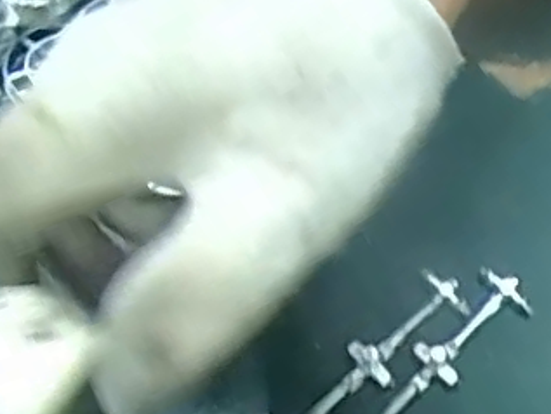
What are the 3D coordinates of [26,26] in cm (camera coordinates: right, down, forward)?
(-8.4, -6.1, 33.5)

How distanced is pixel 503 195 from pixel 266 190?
131 mm

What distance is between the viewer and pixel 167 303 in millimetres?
195

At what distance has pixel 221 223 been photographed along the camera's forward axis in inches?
8.04

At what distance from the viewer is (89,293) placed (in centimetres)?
25.5

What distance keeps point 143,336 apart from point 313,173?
0.160ft

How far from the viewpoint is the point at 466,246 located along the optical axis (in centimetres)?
30.5

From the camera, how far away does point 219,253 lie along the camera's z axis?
0.667 feet

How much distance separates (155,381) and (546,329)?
0.144m

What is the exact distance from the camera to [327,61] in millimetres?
211

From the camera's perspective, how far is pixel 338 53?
0.211 metres

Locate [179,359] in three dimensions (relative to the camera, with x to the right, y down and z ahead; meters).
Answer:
(-0.018, 0.029, 0.195)

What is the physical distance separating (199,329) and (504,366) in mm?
124

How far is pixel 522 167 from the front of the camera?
0.319m

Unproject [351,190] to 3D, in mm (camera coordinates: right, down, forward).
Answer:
(16, -4, 211)

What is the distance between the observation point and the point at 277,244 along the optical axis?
0.673ft
